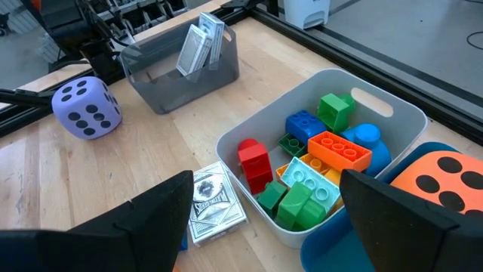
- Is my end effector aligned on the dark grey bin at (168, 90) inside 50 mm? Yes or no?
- No.
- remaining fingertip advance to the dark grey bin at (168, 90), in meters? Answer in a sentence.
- For the fingertips to be even with the dark grey bin at (168, 90), the arm must advance 0.313 m.
